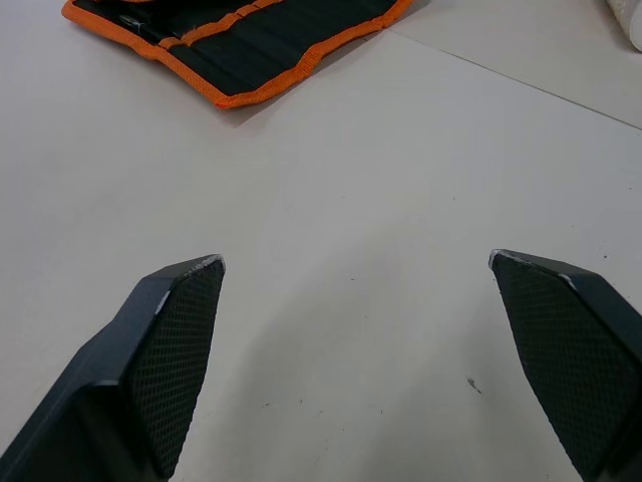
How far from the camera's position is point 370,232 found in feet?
0.543

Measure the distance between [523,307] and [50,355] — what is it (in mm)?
147

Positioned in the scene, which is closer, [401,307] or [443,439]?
[443,439]

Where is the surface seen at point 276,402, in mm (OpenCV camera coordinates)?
(-14, 51, 123)

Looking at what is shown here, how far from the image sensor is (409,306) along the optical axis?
5.66 inches

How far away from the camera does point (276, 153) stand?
0.645ft

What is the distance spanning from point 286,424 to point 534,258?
0.084 metres

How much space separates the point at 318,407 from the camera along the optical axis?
4.83 inches

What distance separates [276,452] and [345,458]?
0.066ft

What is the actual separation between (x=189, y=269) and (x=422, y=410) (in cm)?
8.6

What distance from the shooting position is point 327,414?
0.121 meters

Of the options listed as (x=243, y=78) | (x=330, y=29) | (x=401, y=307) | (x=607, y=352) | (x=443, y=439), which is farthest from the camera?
(x=330, y=29)

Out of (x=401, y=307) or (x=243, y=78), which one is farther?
(x=243, y=78)

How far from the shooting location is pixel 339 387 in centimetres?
12.7

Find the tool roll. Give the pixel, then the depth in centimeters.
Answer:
(241, 39), 24.5 centimeters

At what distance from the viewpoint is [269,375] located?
128 millimetres

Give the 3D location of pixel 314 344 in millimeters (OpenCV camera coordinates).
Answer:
(-2, 37, 135)

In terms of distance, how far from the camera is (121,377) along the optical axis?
55mm
